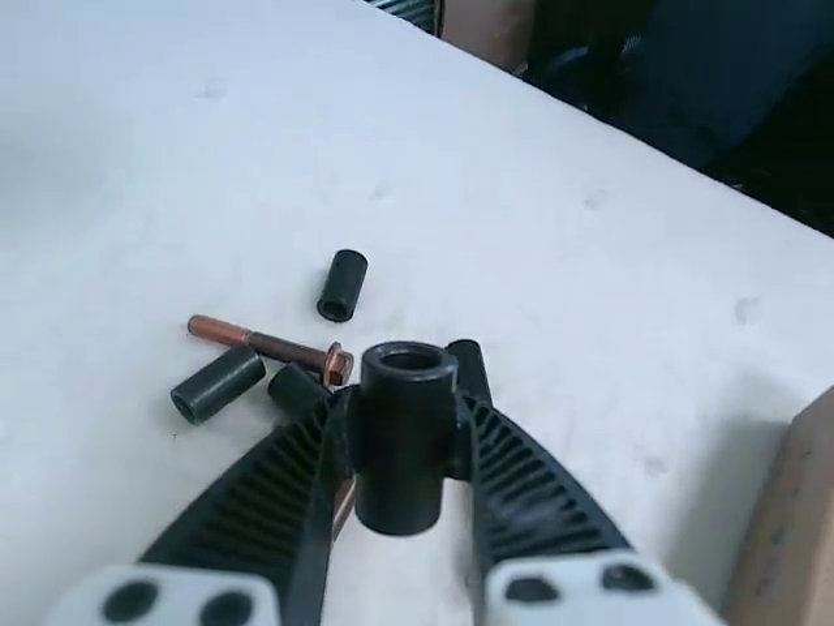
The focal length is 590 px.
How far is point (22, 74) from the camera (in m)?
0.372
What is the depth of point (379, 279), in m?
0.310
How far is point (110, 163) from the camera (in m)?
0.332
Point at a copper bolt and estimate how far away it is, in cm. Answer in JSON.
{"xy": [334, 364], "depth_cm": 25.1}
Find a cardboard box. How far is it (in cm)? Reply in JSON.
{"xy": [783, 579], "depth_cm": 19.5}
